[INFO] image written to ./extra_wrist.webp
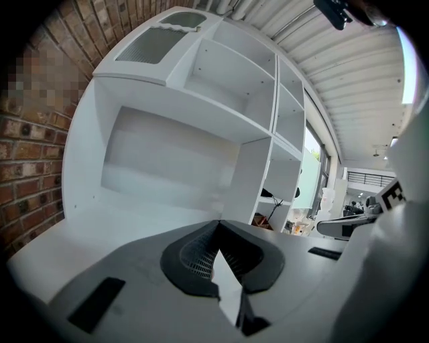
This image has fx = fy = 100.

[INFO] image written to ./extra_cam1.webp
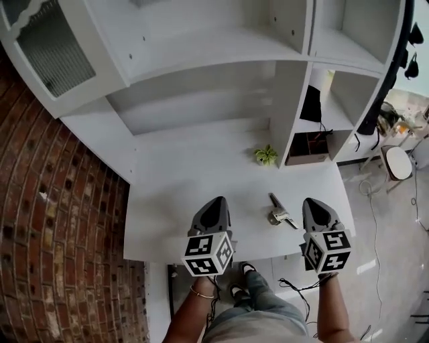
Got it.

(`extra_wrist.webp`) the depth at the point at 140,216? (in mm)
about 401 millimetres
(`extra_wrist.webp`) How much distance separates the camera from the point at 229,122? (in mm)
about 350 millimetres
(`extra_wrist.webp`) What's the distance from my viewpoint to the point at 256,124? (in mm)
about 325 millimetres
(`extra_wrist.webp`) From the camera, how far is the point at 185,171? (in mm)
about 570 millimetres
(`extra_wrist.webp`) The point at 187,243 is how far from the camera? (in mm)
about 61 millimetres
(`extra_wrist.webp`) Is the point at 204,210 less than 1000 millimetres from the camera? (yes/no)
yes
